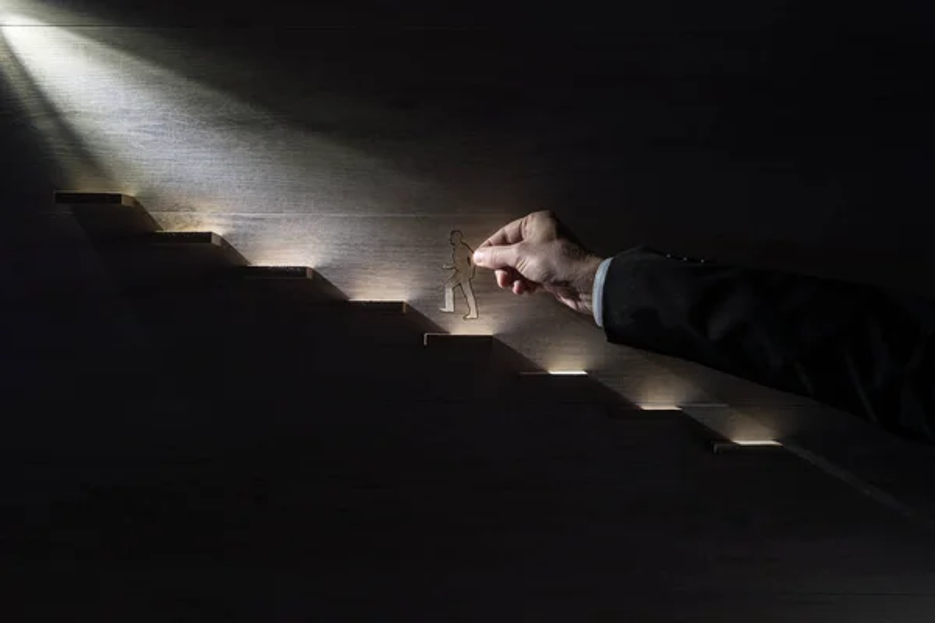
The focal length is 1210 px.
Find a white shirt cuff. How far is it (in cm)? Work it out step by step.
Position in the image: (599, 292)
Edge pixels: (597, 324), (603, 260)
Apparent size = √((603 - 597)² + (324 - 260)²) = 64 px
True size ≈ 5.8 cm
Depth = focal length · true size / apparent size = 1210 · 5.8 / 64 = 109.7 cm
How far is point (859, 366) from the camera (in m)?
0.984
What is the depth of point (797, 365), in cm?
99.9
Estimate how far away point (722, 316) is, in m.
1.015
